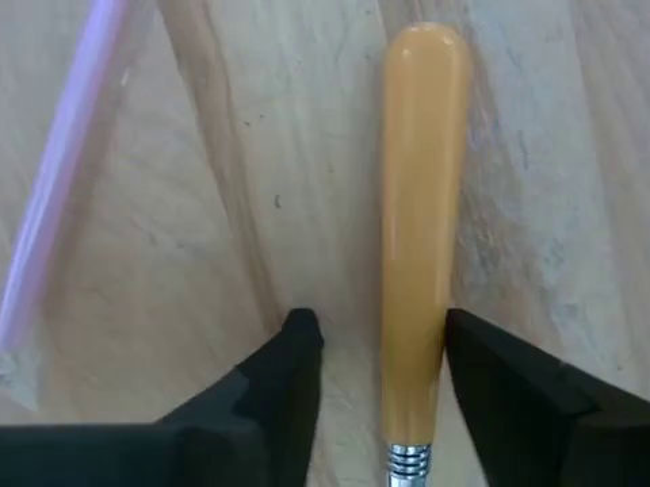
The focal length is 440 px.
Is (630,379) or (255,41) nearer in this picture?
(255,41)

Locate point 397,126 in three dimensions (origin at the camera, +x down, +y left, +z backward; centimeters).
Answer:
(-2.3, -1.4, -8.4)

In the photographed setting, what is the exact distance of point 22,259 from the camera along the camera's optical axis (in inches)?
3.42

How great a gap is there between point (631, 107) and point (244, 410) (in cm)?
10.7

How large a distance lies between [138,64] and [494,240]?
3.29 inches

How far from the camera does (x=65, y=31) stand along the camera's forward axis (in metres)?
0.082

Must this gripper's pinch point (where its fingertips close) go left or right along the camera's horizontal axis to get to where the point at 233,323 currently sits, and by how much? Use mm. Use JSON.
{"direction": "left", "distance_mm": 33}

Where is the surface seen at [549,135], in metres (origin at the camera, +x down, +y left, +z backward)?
(-0.025, -0.051, -0.098)

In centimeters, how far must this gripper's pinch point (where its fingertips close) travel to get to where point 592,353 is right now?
5.6

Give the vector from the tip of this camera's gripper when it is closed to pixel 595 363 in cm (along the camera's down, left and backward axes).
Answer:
(1.1, -5.7, -0.2)

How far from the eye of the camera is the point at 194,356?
9.6 cm

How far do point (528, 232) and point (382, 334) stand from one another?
0.042m

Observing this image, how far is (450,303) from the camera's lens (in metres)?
0.102

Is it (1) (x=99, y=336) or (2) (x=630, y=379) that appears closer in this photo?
(1) (x=99, y=336)

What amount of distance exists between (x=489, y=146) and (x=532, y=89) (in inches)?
0.62

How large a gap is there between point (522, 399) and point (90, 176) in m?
0.088

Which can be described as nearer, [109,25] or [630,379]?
[109,25]

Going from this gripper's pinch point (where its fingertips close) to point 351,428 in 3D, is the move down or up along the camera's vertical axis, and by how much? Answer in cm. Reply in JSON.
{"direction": "down", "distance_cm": 2.4}

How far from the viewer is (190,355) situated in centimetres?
9.5

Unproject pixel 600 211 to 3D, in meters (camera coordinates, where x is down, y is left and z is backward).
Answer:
(-0.008, -0.067, -0.103)

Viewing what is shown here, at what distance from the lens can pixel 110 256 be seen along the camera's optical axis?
90 millimetres

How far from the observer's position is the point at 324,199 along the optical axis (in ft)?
0.299

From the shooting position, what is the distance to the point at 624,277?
0.353 feet

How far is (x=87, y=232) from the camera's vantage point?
3.48 inches

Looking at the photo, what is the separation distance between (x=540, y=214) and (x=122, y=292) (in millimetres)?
94
